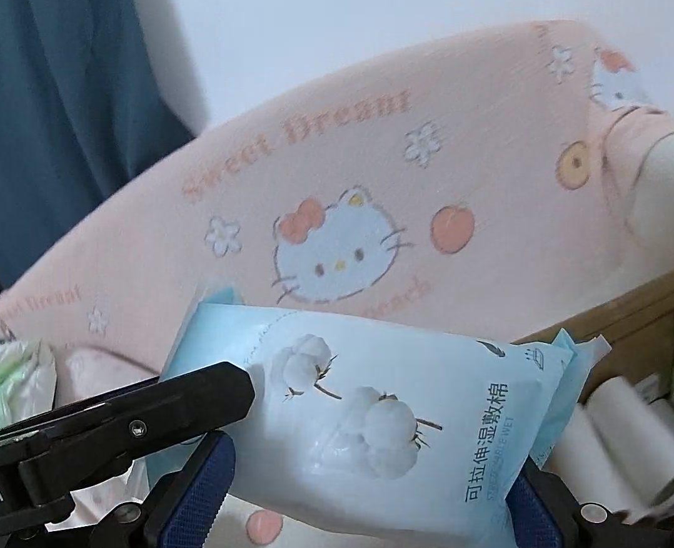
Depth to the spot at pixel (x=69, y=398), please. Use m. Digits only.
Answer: 0.528
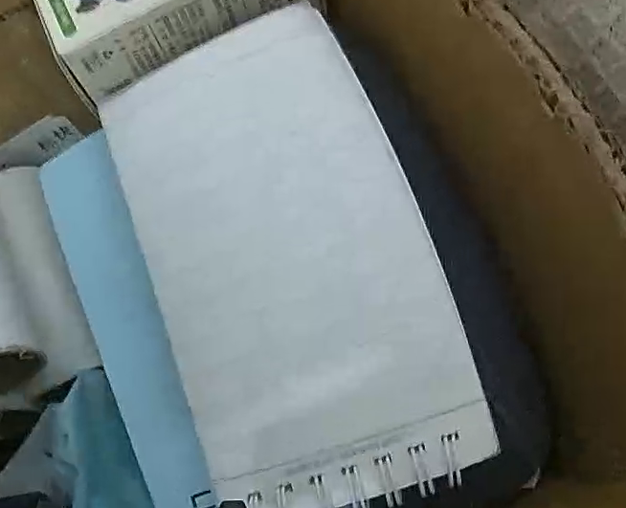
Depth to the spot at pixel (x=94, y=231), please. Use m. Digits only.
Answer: 0.179
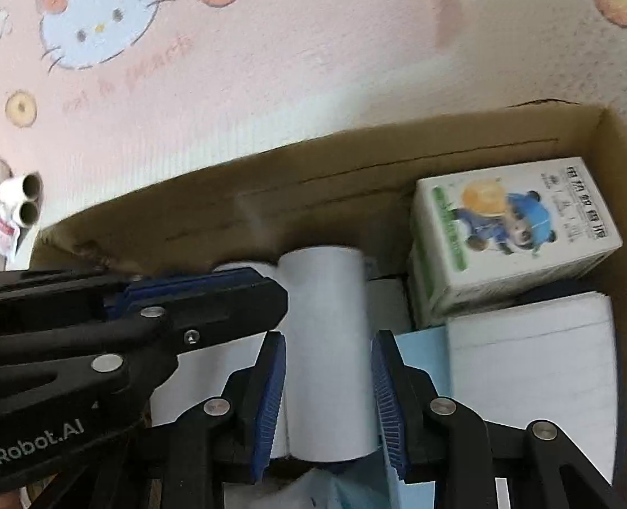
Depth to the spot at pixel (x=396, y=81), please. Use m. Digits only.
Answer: 0.401
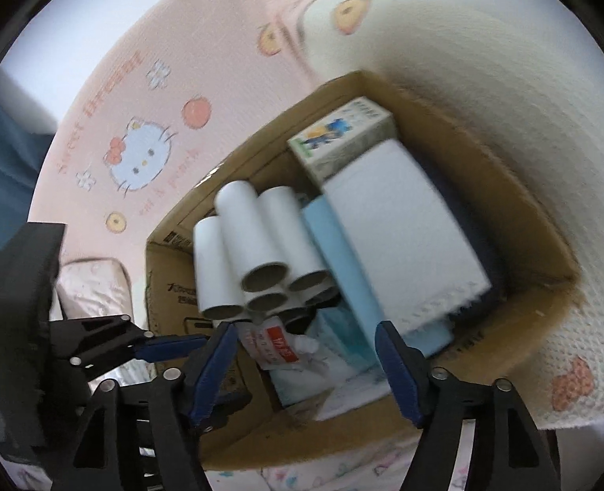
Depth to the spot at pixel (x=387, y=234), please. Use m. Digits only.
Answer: 0.162
